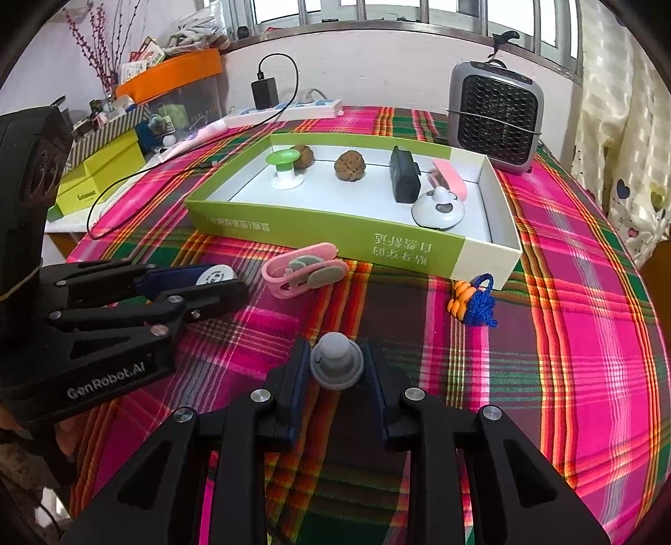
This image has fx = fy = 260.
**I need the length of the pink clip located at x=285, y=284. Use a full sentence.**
The maximum extent of the pink clip located at x=285, y=284 is roughly 4.1 cm.

